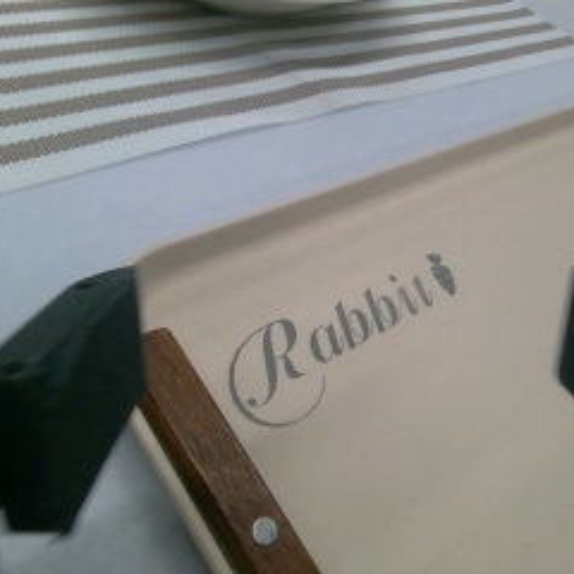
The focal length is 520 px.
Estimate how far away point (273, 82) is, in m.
0.266
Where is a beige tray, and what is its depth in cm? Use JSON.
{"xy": [532, 240], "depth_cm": 22.4}
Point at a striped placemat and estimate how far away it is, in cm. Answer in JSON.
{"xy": [151, 96], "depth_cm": 23.8}
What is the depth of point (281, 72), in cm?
27.5
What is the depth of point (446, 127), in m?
0.277
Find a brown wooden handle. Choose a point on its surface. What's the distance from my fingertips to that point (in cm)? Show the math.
Where the fingertips would meet: at (345, 296), depth: about 11.2 cm
Brown wooden handle: at (211, 460), depth: about 12.5 cm
Forward = object depth - fingertip depth = 12.5 - 11.2 = 1.3 cm
Right of the fingertips: about -3.1 cm
Down from the fingertips: about 4.0 cm
Straight-line distance = sqrt(forward^2 + right^2 + down^2) = sqrt(1.3^2 + (-3.1)^2 + 4.0^2) = 5.2 cm
